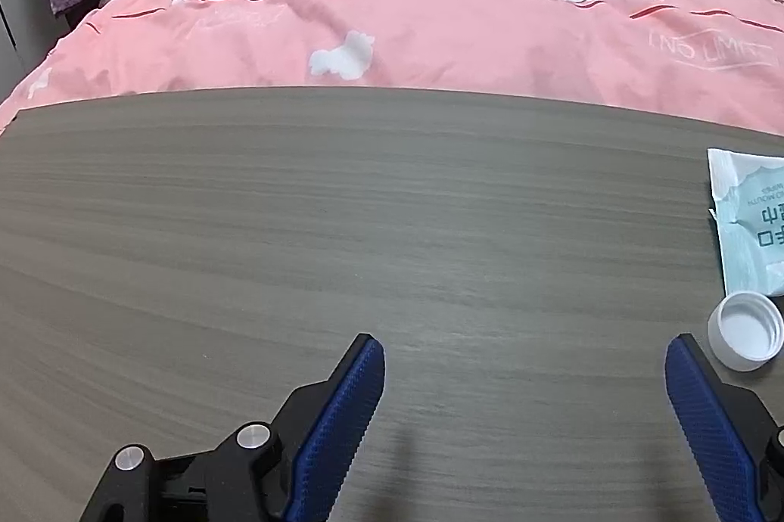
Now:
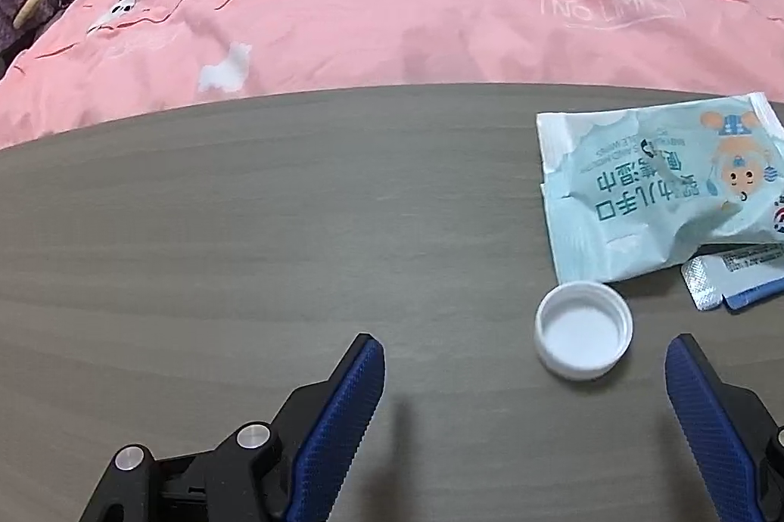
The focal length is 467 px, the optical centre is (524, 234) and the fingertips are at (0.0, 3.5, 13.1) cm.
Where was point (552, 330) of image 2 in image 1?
[725, 327]
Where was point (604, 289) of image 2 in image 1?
[766, 301]
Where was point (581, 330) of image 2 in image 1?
[745, 331]
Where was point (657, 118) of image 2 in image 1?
out of view
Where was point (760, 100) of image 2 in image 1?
out of view
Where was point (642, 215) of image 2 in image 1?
out of view
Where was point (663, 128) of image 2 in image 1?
out of view
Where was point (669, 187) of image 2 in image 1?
out of view
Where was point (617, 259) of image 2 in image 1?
[774, 279]
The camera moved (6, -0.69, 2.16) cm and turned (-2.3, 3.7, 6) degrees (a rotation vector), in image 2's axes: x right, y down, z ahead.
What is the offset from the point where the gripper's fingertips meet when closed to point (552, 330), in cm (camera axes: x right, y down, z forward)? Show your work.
In image 1: (725, 327)
Lens distortion: too large to triangulate
Estimated depth: about 14.1 cm
Right of the camera = (x - centre x) * depth / focal length = (552 - 524) * 14.1 / 467 = 0.8 cm
Down from the camera = (y - centre y) * depth / focal length = (330 - 234) * 14.1 / 467 = 2.9 cm
From the fingertips = (right, down, depth) - fingertips = (0.8, 2.9, 14.1) - (0.0, 3.5, 13.1) = (0.8, -0.6, 1.0) cm
Would closing now pinch that exact spot? maybe
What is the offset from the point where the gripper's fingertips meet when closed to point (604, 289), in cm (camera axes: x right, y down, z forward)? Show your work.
In image 1: (766, 301)
Lens distortion: too large to triangulate
Estimated depth: about 14.7 cm
Right of the camera = (x - centre x) * depth / focal length = (604 - 524) * 14.7 / 467 = 2.5 cm
Down from the camera = (y - centre y) * depth / focal length = (289 - 234) * 14.7 / 467 = 1.7 cm
From the fingertips = (right, down, depth) - fingertips = (2.5, 1.7, 14.7) - (0.0, 3.5, 13.1) = (2.5, -1.8, 1.6) cm
Would closing now pinch that exact spot? no
